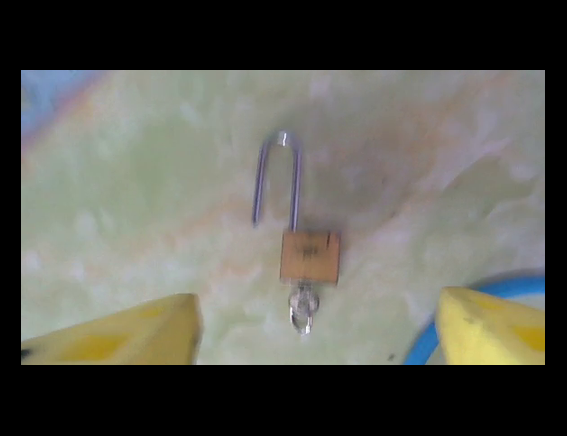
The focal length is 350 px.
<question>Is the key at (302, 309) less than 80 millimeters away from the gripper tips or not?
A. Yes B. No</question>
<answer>B</answer>
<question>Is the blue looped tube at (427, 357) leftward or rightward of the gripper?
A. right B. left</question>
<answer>A</answer>
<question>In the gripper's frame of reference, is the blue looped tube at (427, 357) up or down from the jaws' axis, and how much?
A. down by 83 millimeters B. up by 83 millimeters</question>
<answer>A</answer>
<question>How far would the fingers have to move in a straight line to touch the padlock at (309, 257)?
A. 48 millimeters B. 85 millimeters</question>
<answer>B</answer>
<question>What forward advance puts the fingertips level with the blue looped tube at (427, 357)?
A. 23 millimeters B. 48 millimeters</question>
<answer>B</answer>
